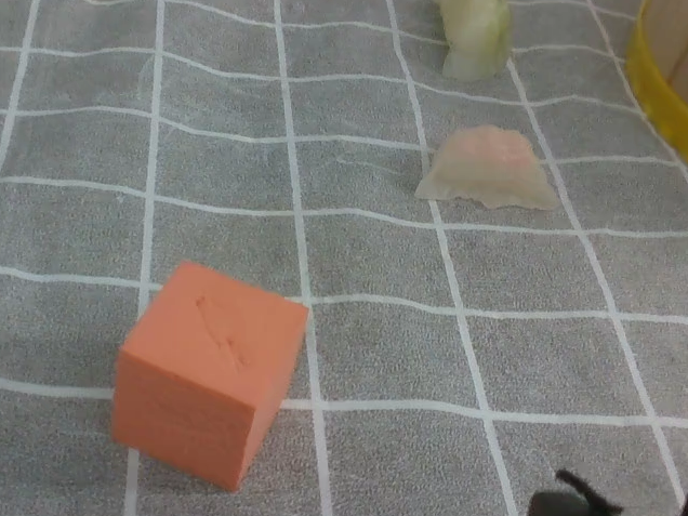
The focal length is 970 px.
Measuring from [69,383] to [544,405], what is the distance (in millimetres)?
132

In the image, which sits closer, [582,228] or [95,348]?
[95,348]

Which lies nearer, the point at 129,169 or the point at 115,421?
the point at 115,421

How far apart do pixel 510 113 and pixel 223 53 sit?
11.2 centimetres

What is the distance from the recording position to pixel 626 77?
428mm

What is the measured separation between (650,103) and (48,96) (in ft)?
0.766

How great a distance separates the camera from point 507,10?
42.8 cm

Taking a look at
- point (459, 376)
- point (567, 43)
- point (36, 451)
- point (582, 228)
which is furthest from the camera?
point (567, 43)

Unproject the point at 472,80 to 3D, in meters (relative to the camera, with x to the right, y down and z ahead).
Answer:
(0.050, -0.070, 0.400)

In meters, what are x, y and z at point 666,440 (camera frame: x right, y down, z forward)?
(0.091, 0.052, 0.284)

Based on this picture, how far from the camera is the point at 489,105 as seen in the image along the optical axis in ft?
1.276

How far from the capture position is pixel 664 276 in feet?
1.102

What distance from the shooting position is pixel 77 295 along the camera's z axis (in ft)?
0.876

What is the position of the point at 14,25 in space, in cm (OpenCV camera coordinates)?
(-12.2, -8.6, 36.0)

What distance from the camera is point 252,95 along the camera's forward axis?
358mm

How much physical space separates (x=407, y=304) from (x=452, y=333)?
0.016m

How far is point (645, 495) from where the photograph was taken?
265 mm

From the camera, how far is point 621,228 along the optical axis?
0.347 meters

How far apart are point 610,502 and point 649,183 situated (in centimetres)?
15.1

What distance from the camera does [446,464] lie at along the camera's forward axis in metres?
0.258

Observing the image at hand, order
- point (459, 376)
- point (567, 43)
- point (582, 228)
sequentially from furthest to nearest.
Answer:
point (567, 43), point (582, 228), point (459, 376)

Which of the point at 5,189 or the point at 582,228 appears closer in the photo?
the point at 5,189

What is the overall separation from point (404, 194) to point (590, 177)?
76 mm
